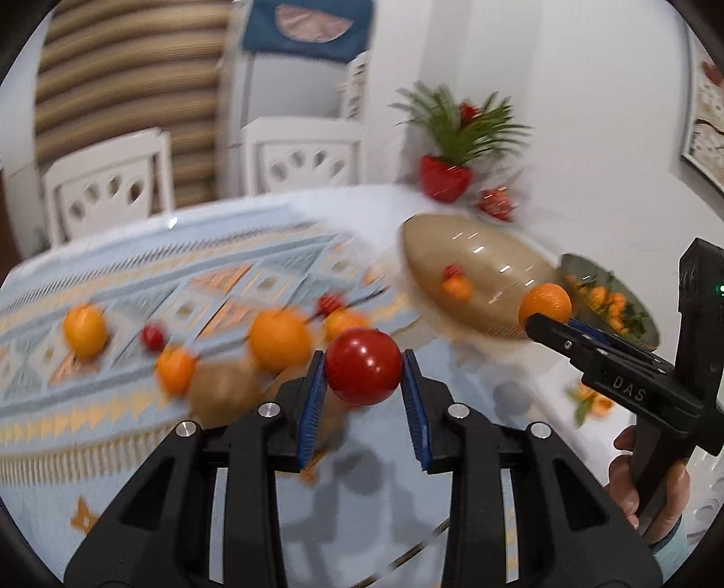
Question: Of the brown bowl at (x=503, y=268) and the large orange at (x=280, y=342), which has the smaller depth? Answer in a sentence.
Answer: That's the large orange.

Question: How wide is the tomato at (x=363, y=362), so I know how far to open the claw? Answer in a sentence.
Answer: It measures about 3.1 centimeters.

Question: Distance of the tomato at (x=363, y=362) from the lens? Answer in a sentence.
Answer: The tomato at (x=363, y=362) sits about 10.4 centimeters away.

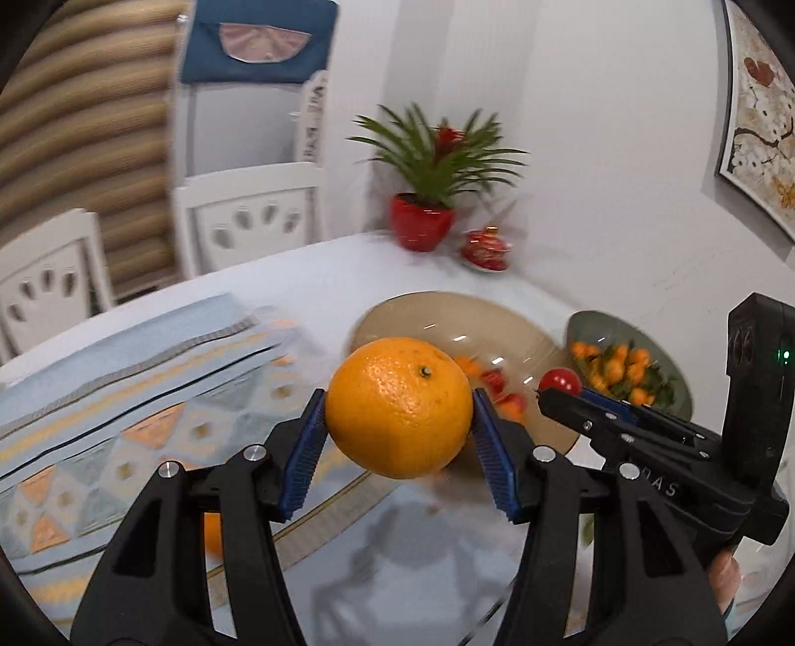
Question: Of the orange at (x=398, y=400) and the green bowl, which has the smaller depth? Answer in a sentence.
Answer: That's the orange.

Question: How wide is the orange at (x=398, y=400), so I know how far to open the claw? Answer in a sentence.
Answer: It measures about 5.3 centimeters.

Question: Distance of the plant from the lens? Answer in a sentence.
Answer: The plant sits about 55.5 centimeters away.

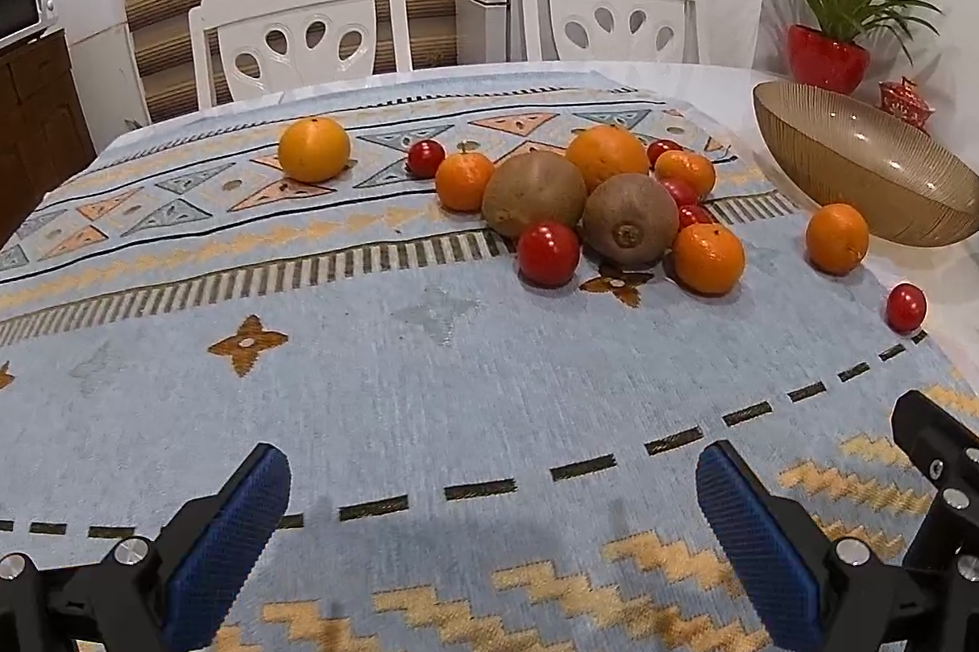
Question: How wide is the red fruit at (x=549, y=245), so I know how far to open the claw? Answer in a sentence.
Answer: It measures about 3.2 centimeters.

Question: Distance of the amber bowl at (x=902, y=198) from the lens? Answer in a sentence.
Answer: The amber bowl at (x=902, y=198) sits about 25.1 centimeters away.

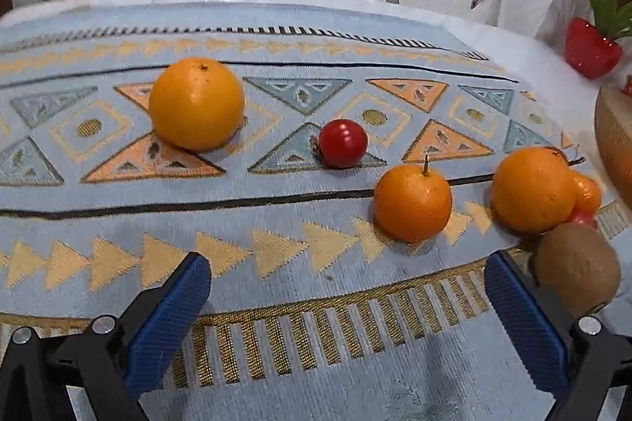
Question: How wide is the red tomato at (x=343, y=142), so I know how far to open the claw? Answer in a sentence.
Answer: It measures about 2.9 centimeters.

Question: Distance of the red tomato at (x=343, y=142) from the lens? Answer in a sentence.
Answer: The red tomato at (x=343, y=142) sits about 18.9 centimeters away.

